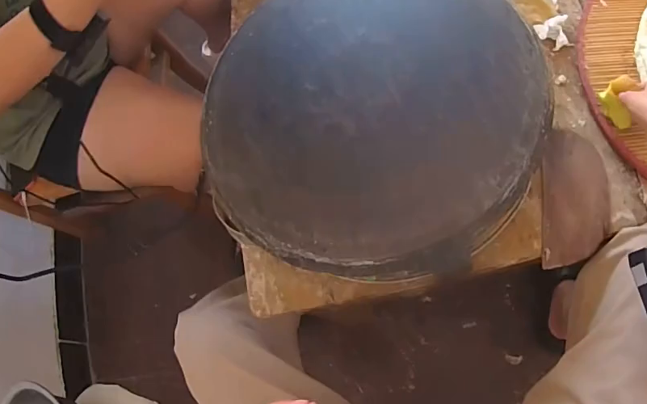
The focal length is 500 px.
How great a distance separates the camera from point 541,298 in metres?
0.900

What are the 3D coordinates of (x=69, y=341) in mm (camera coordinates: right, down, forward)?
(-599, 319, 1012)

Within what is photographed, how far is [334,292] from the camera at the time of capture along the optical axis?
58.1cm

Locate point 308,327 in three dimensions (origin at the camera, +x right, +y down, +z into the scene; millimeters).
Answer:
(-39, 259, 1019)

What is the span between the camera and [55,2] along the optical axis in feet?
1.436

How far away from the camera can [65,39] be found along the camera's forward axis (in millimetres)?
479

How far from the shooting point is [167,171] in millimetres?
752

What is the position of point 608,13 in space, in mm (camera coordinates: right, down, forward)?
(388, -266, 575)

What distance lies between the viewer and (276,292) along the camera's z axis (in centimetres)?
60.0

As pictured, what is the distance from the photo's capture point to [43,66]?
45.5cm

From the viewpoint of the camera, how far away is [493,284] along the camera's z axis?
0.930 meters

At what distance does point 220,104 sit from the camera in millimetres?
533
